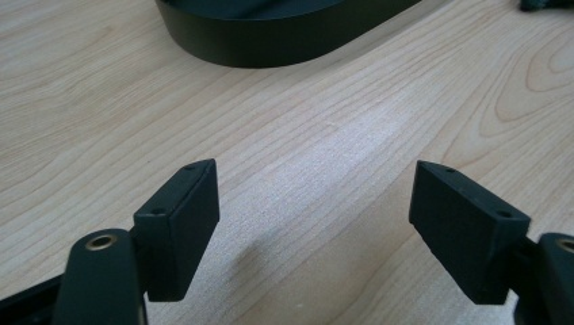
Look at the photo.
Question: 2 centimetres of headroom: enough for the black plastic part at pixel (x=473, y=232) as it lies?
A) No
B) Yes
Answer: A

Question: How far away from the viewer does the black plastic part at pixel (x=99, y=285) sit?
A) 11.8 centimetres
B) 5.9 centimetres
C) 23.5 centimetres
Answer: B

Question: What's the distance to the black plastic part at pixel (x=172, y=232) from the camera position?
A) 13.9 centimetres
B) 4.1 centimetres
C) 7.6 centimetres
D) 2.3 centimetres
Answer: C

